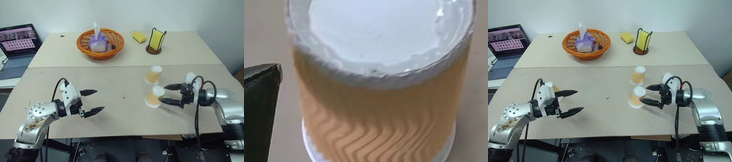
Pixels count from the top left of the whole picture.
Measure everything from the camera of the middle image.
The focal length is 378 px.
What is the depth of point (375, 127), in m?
0.12
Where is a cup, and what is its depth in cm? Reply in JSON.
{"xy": [381, 68], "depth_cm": 10.0}
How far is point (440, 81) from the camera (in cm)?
10.9
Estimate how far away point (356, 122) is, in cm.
11.8
